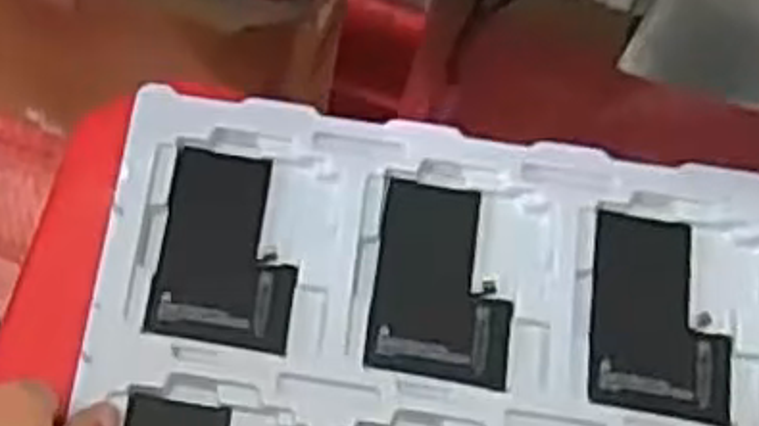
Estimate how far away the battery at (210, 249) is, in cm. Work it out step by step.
Edges: (245, 157), (213, 344)
True size ~ 8.8 cm
Apparent size = sqrt((245 - 213)**2 + (344 - 157)**2) = 190 px
Focal length ~ 1210 px
Distance from the camera = focal length * true size / apparent size = 1210 * 8.8 / 190 = 56.0 cm
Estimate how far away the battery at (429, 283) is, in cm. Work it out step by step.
Edges: (456, 188), (433, 378)
True size ~ 8.8 cm
Apparent size = sqrt((456 - 433)**2 + (378 - 188)**2) = 191 px
Distance from the camera = focal length * true size / apparent size = 1210 * 8.8 / 191 = 55.7 cm
